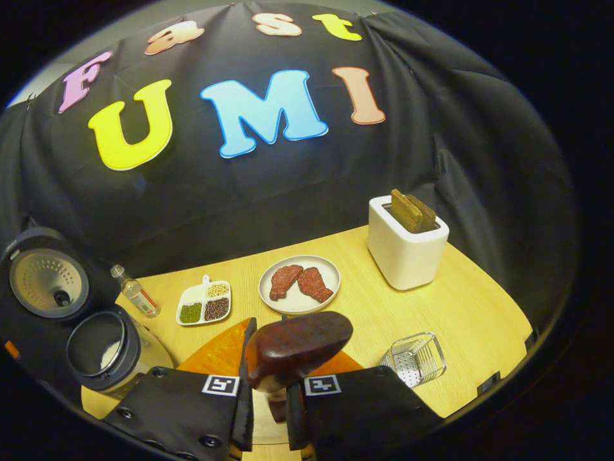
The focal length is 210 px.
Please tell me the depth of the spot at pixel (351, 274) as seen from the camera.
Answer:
20.0 in.
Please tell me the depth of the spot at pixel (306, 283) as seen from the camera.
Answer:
18.9 in.
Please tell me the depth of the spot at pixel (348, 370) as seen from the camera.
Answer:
3.0 in.
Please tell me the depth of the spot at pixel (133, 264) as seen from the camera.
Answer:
22.5 in.
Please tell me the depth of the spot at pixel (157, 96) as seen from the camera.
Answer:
14.0 in.
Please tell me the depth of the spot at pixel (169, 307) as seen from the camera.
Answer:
17.8 in.
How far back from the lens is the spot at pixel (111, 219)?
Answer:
18.6 in.
